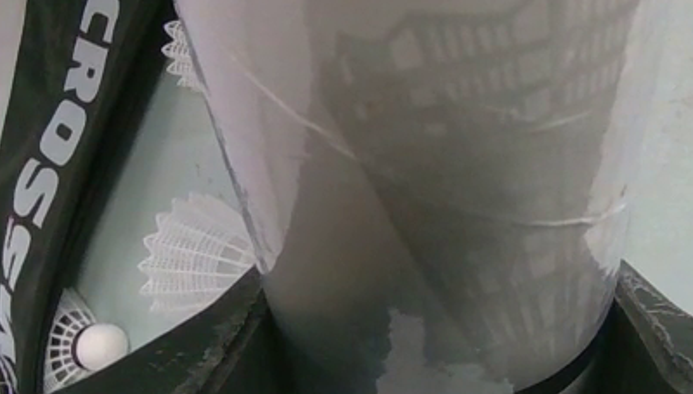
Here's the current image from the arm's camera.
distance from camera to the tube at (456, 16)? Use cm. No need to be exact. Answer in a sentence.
The tube at (456, 16) appears at a camera distance of 6 cm.

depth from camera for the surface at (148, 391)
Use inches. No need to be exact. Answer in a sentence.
From where the picture was taken, the surface at (148, 391) is about 3 in away.

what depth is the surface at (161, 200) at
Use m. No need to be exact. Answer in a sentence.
The surface at (161, 200) lies at roughly 0.46 m from the camera.

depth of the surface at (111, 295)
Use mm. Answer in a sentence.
The surface at (111, 295) has a depth from the camera of 472 mm.

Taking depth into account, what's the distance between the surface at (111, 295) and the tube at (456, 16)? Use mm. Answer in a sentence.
The segment joining the surface at (111, 295) and the tube at (456, 16) has a length of 442 mm.

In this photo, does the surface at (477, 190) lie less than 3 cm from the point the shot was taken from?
no

